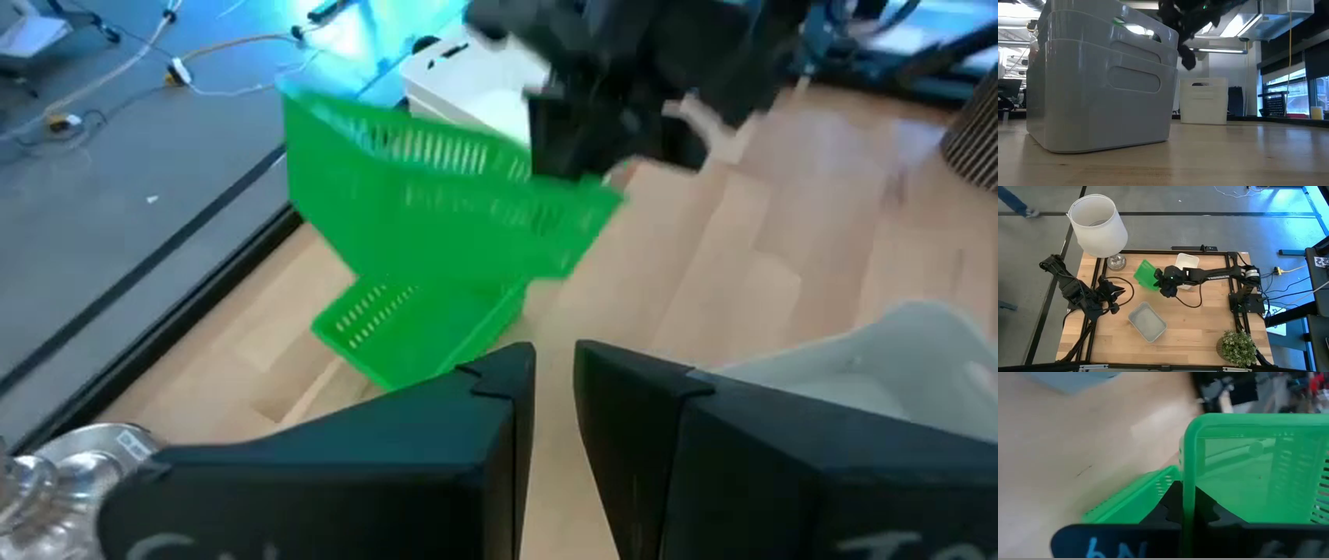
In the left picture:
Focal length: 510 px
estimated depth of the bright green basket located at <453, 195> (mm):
240
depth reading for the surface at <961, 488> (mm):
38
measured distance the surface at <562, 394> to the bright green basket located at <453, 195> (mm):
219
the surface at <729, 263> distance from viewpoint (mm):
467
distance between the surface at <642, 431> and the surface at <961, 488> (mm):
38
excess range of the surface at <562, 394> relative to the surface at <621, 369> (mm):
324
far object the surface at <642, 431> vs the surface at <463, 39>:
surface at <463, 39>
